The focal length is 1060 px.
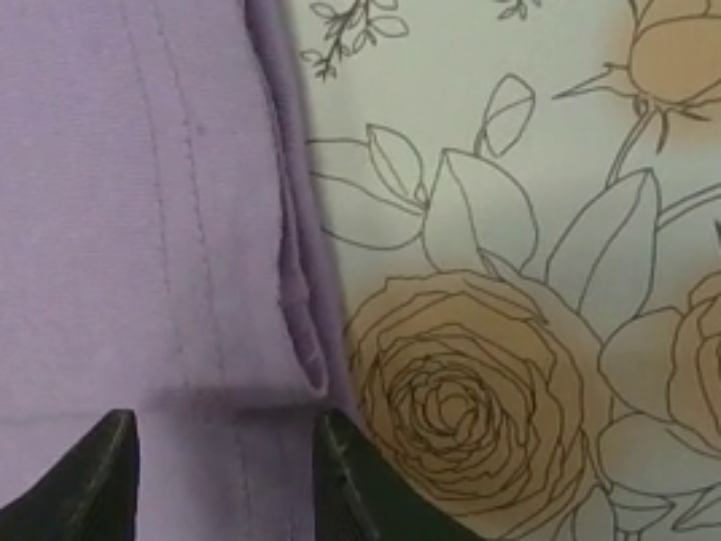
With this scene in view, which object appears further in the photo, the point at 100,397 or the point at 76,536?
the point at 100,397

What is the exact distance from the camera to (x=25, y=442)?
0.573ft

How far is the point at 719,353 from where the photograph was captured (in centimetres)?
13.3

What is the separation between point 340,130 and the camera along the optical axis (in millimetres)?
146

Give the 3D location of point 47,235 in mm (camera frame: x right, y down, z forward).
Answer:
(-50, -6, 163)

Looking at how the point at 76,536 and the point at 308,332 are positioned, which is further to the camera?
the point at 308,332

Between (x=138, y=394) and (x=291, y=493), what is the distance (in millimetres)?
28

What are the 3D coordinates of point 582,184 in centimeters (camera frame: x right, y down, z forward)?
(2.7, -1.1, 13.6)

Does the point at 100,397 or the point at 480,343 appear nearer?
the point at 480,343

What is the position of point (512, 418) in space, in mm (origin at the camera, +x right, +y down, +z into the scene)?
(20, 20, 144)

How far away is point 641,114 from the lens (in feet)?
0.43

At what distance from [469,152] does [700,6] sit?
32mm

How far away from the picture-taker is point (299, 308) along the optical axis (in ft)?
0.48

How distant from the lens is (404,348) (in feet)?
0.48

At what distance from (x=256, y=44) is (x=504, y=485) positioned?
0.07 m

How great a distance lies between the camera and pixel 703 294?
13.3cm

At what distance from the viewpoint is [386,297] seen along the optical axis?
14.8 centimetres

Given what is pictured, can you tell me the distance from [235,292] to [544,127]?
0.156 ft

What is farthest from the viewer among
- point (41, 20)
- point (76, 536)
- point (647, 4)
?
point (41, 20)

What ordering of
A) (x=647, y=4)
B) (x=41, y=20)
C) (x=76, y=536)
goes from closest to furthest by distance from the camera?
(x=76, y=536), (x=647, y=4), (x=41, y=20)

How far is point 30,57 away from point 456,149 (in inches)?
2.62

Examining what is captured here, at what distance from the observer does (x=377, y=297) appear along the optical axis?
148mm

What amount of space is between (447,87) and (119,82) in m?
0.05
